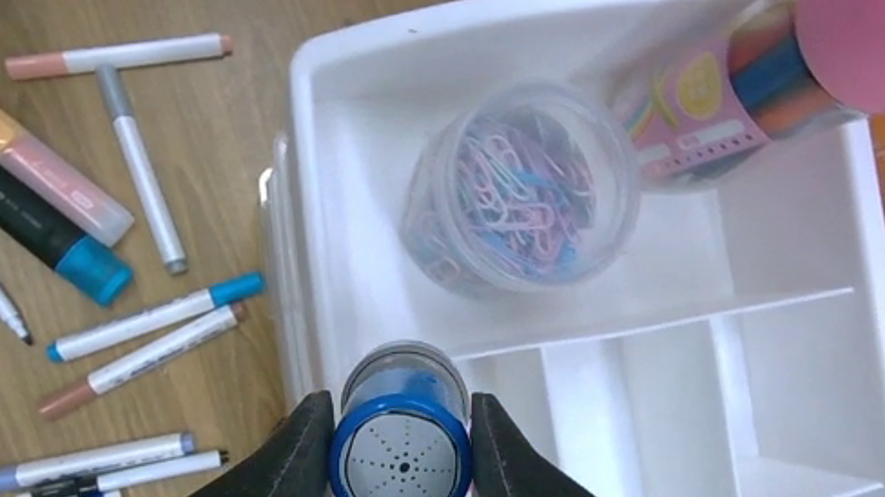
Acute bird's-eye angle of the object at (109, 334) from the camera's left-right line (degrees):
21°
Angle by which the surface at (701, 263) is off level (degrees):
1°
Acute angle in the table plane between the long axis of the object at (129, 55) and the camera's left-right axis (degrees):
12°
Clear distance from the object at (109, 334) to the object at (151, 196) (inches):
0.5 inches
